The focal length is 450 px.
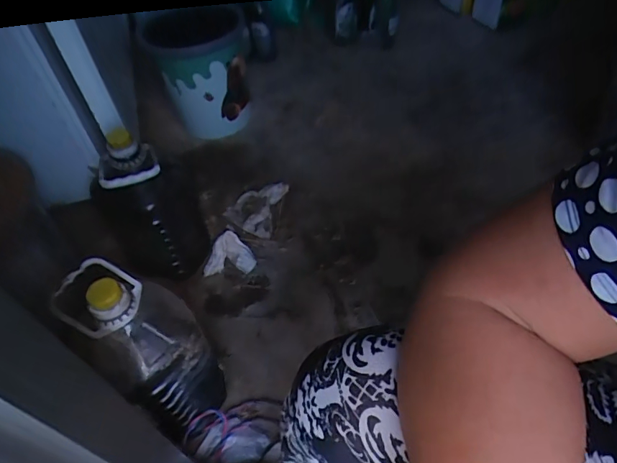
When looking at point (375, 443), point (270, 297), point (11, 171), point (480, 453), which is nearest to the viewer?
point (480, 453)

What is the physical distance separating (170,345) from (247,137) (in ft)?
2.51

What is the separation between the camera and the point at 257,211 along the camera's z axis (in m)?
1.00

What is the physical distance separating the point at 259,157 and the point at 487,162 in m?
0.57

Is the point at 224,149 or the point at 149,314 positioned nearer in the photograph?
the point at 149,314

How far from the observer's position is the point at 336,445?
0.29 metres

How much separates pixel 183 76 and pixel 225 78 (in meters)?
0.10

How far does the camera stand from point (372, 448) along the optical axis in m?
0.27

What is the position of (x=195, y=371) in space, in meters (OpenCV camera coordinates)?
(-0.156, 0.194, 0.626)

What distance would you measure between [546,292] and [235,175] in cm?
97.7

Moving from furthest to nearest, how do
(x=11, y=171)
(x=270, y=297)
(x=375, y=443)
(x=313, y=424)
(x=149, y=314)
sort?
(x=270, y=297) > (x=11, y=171) > (x=149, y=314) > (x=313, y=424) > (x=375, y=443)

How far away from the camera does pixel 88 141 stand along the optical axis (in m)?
0.79

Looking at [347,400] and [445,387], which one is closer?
[445,387]

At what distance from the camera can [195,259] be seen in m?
0.90

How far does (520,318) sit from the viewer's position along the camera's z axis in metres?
0.24

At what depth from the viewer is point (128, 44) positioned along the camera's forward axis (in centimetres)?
106.0

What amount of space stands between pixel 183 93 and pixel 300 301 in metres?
0.59

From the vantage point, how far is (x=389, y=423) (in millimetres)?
272

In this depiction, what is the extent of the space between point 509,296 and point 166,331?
44.9 centimetres

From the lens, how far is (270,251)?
95.4cm

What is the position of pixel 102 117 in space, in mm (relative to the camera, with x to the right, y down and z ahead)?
(-367, -203, 803)

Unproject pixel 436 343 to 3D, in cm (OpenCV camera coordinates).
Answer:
(7.2, 6.3, 25.5)
